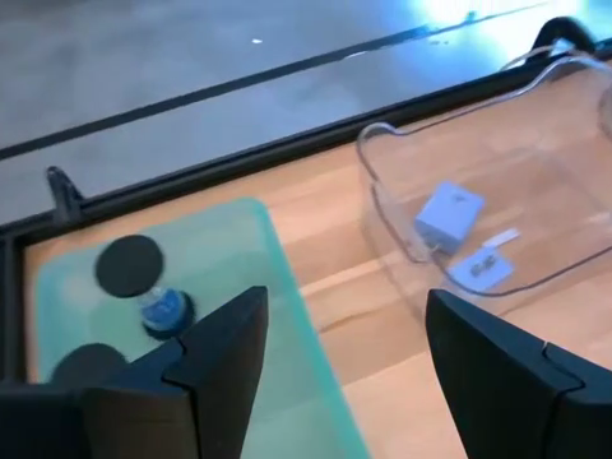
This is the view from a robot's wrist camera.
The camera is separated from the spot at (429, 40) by 2.01 m.
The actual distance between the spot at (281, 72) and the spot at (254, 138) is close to 0.44 m.
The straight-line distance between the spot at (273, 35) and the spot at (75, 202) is 1.91 m.
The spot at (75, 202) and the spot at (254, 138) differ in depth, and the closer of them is the spot at (75, 202).
